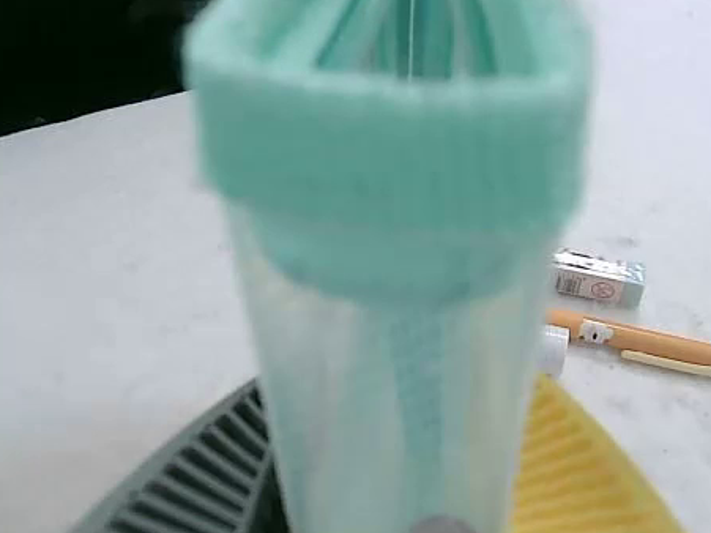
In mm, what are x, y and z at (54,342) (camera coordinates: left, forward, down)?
(131, 314, 33)

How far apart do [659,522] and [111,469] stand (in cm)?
22.2

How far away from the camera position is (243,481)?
9.8 cm

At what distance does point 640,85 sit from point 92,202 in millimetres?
360

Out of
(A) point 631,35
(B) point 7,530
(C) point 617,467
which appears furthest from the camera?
(A) point 631,35

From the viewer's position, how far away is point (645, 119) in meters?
0.448

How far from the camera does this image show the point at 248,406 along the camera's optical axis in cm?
11.5

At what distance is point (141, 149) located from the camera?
42.5 cm

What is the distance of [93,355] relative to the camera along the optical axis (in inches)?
12.12

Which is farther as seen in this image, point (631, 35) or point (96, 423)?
point (631, 35)

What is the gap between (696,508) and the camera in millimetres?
252

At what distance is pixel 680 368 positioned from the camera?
29.5cm

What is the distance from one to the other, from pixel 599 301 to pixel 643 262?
4.1cm

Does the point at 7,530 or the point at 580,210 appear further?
the point at 580,210

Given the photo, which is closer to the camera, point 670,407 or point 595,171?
point 670,407

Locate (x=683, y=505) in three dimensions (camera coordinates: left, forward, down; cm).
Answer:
(-11.6, 25.4, 8.4)

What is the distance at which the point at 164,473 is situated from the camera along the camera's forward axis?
0.321 ft

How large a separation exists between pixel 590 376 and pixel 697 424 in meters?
0.043

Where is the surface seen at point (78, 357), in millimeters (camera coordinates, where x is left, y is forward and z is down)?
(118, 307, 39)

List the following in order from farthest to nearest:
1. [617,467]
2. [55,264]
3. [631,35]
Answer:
[631,35] > [55,264] > [617,467]

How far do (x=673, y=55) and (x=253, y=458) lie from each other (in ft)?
1.674

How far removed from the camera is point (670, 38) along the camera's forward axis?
532 mm
